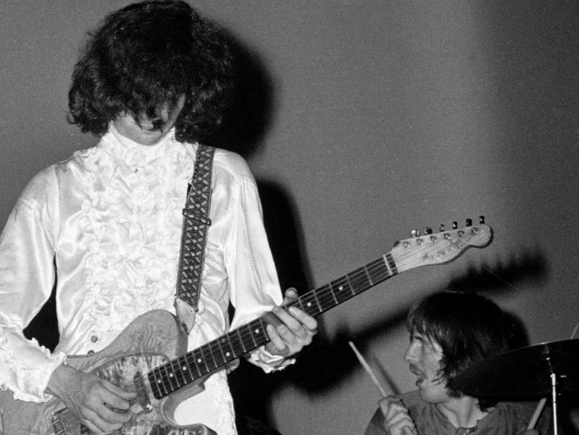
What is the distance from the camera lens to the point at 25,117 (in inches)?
155

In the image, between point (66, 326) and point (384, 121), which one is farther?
point (384, 121)

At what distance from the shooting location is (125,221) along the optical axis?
8.39ft

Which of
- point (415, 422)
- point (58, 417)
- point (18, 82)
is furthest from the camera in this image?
point (18, 82)

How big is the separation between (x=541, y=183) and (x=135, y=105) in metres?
2.09

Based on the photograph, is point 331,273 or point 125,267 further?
point 331,273

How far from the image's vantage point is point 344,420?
4.10m

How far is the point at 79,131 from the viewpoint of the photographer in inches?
157

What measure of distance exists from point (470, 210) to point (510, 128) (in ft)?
1.16

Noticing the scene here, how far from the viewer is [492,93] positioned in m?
4.09

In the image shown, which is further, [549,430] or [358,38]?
[358,38]

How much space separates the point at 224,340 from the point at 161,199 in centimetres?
42

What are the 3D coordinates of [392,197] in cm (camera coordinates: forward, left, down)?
(412, -41, -8)

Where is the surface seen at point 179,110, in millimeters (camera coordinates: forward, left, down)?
(2538, 268, -261)

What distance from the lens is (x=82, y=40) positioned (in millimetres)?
3986

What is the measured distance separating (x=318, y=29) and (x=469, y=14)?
600mm

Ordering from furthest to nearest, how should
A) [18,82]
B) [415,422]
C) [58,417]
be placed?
1. [18,82]
2. [415,422]
3. [58,417]

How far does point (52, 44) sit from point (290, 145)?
997mm

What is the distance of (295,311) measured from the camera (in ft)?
7.62

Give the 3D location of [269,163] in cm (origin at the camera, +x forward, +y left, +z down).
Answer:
(416, 8, -22)

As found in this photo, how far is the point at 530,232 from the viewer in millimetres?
4039

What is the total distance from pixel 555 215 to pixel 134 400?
222 centimetres

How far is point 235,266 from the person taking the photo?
255cm
